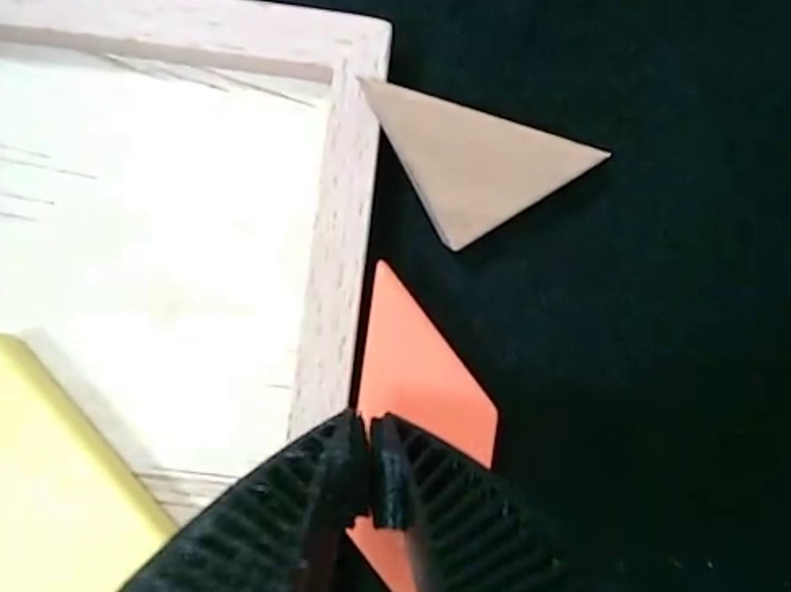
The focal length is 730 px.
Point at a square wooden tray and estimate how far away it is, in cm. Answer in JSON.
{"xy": [331, 251], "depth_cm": 13.9}
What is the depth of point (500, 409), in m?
0.14
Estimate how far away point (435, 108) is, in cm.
14.1
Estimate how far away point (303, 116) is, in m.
0.14
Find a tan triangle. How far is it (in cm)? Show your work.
Pixel: (471, 161)
Opposite edges: (445, 243), (486, 114)
Size in pixels = √((486 - 445)² + (243 - 114)²) = 135 px
Actual size ≈ 2.6 cm
Depth = focal length · actual size / size in pixels = 730 · 2.6 / 135 = 14.1 cm
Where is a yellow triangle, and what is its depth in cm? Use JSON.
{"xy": [15, 493], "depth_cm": 13.4}
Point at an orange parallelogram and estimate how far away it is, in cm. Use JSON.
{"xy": [420, 374], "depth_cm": 14.2}
